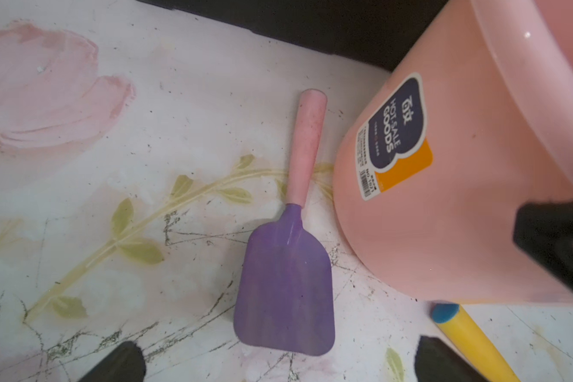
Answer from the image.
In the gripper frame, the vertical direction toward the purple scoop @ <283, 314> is down.
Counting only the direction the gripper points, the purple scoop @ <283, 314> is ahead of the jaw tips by 8.3 cm.
